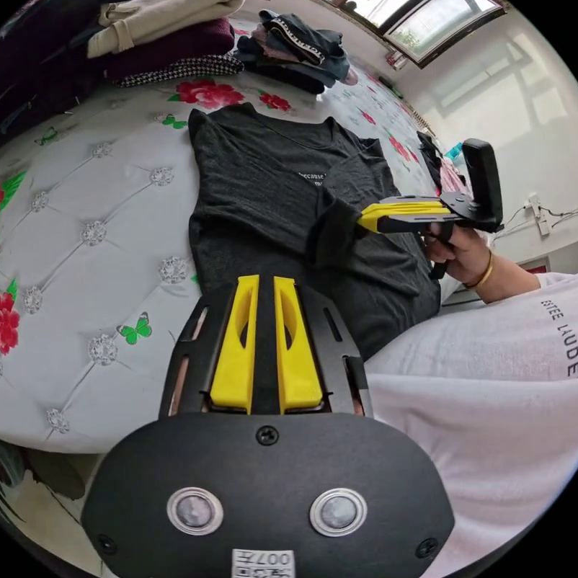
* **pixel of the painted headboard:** No painted headboard in this image
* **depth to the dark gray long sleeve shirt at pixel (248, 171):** 326 millimetres
